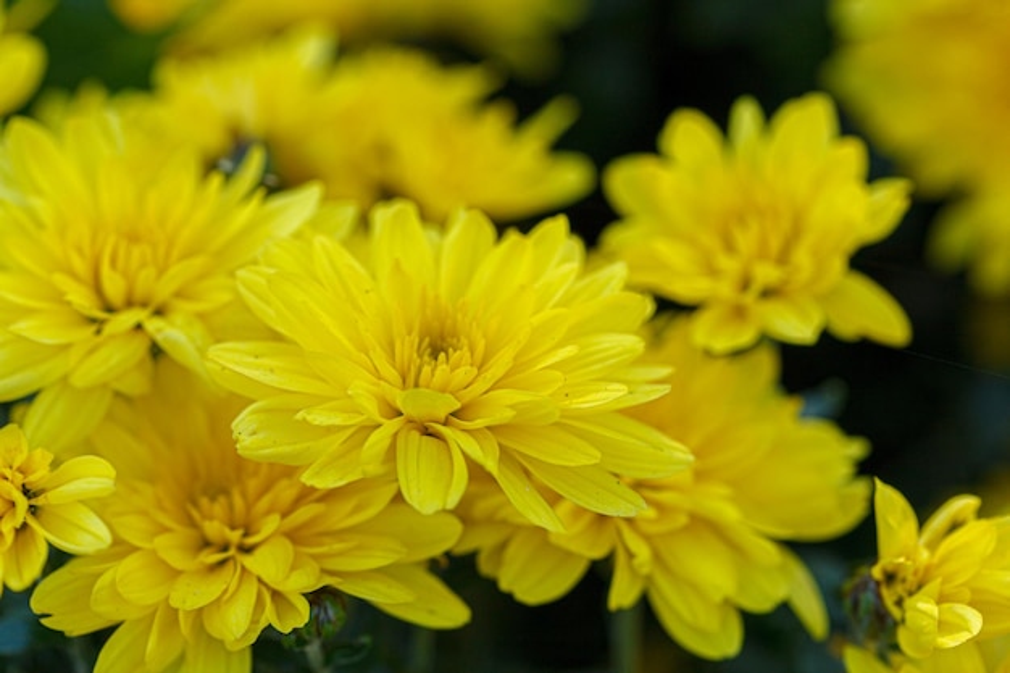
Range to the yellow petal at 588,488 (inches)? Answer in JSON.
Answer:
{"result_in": 10.1}
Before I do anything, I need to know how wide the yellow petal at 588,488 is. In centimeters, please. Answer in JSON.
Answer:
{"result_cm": 0.5}
